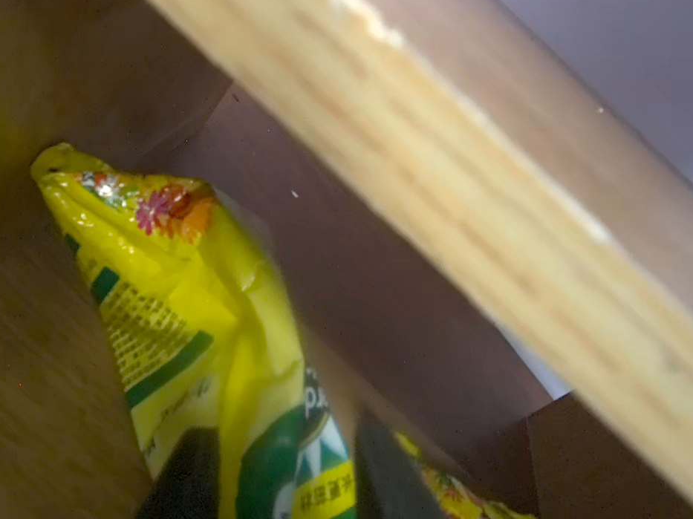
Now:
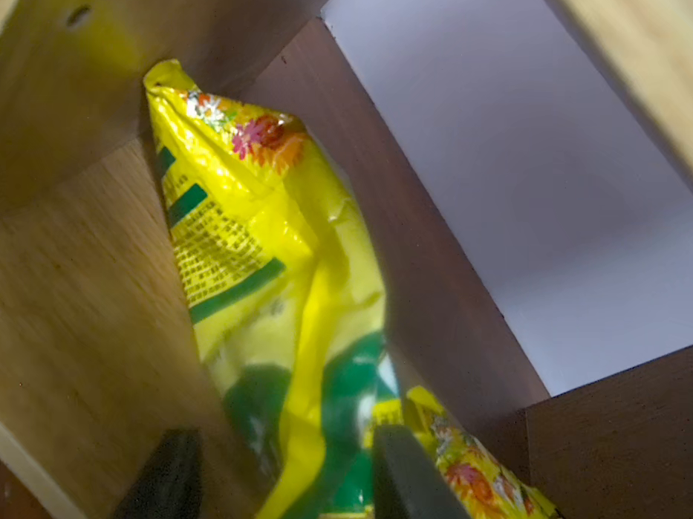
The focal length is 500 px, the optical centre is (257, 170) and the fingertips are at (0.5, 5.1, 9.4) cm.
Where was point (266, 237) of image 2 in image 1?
[187, 310]
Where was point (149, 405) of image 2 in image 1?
[80, 512]
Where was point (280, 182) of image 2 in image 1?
[194, 251]
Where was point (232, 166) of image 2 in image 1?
[140, 244]
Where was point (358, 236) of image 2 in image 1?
[273, 301]
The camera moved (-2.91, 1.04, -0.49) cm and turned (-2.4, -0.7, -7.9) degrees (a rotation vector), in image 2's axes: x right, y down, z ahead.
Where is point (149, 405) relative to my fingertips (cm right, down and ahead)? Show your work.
In image 1: (80, 512)
Lens distortion: small
Without the rotation = (80, 512) rotated by (2.4, 0.7, 7.9) degrees = (49, 455)
Shift in x = 49 - 149 = -100 px
Pixels from centre = 49 - 257 = -208 px
Depth = (focal length · move right - pixels from centre · move ahead) / shift = (500 · (-2.91) - (-208) · (-0.49)) / (-100) = (-1455 - 101.92) / (-100) = -1556.92 / (-100) = 15.6 cm
Right of the camera ≈ -3.4 cm
Down from the camera ≈ 6.9 cm
Offset = (right, down, depth) - fingertips = (-3.4, 6.9, 15.6) - (0.5, 5.1, 9.4) = (-3.9, 1.8, 6.2) cm
Between the fingers? no
